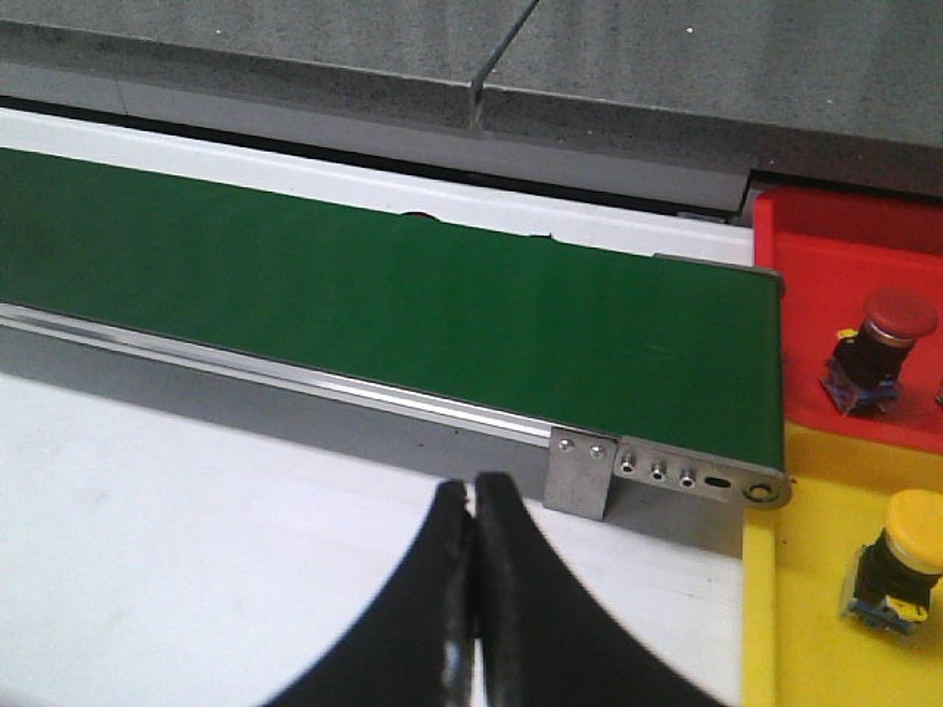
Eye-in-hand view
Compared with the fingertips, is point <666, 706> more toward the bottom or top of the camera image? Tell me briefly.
Point <666, 706> is nearer the bottom of the camera image than the fingertips.
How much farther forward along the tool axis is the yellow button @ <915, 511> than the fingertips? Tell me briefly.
17.0 centimeters more.
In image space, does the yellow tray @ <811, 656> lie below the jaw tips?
Yes.
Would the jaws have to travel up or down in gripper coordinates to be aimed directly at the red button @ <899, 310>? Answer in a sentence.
In the gripper frame, pointing straight at the red button @ <899, 310> requires the gripper to move down.
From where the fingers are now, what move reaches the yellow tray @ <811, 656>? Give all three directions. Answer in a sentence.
Move the gripper 15.7 centimeters to the right, 18.9 centimeters down and 17.1 centimeters forward.
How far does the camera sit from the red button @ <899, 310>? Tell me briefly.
Roughly 40.4 centimeters from the viewpoint.
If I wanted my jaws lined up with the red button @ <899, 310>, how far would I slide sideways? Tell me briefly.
Best guess: 23.3 centimeters to the right.
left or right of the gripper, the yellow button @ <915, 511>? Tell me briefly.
Right, I think.
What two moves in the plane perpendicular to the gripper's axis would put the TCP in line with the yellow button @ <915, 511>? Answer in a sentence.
To center the yellow button @ <915, 511> on the tool axis, the gripper moves 18.7 centimeters to the right and 10.9 centimeters down.
